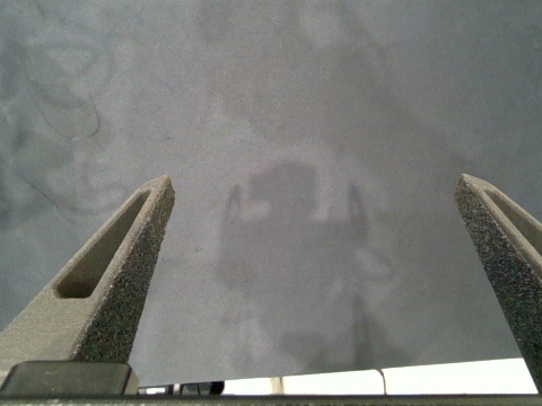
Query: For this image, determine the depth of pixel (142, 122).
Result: ~324 mm
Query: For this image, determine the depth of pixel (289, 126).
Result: ~326 mm
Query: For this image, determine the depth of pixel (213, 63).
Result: ~320 mm
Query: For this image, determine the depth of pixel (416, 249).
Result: ~339 mm
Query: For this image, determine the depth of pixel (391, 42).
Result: ~319 mm
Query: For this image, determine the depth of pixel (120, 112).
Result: ~323 mm
